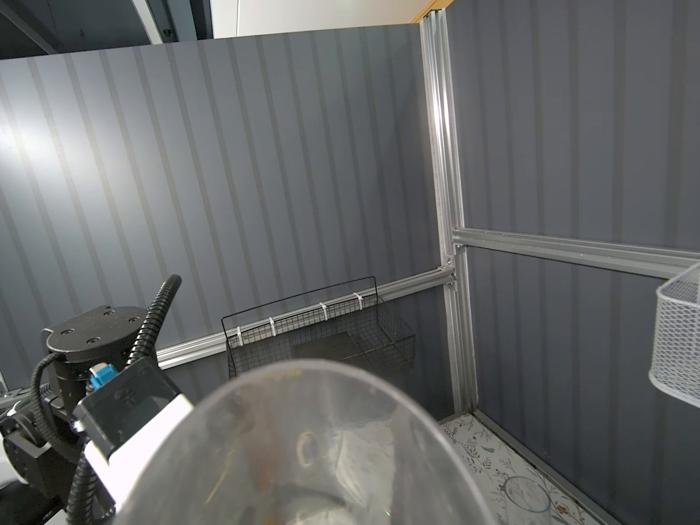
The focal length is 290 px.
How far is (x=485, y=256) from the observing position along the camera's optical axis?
0.751m

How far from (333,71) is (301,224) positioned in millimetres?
319

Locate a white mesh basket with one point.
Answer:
[698,341]

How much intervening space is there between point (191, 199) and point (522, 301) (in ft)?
2.374

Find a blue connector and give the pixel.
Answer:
[99,378]

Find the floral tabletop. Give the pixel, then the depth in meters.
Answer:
(489, 449), 0.089 meters

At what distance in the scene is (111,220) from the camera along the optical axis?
50.6 centimetres

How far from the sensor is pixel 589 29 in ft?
1.558

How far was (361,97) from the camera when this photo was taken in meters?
0.668

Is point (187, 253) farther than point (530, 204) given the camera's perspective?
No

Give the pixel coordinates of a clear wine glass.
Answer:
[311,446]

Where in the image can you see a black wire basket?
[321,337]

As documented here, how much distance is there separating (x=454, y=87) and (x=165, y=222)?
696 millimetres

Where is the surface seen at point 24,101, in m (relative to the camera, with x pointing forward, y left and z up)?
(0.426, 0.565, 0.263)

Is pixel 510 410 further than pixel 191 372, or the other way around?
pixel 510 410

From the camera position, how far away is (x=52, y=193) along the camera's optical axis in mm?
461

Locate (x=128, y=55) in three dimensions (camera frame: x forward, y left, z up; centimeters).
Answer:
(47.6, 40.5, 35.5)

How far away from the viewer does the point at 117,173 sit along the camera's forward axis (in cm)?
49.8

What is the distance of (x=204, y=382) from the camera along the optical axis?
0.621 metres

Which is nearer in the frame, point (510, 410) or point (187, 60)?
point (187, 60)

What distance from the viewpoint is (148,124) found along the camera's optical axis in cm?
50.6

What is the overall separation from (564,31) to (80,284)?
3.034 feet
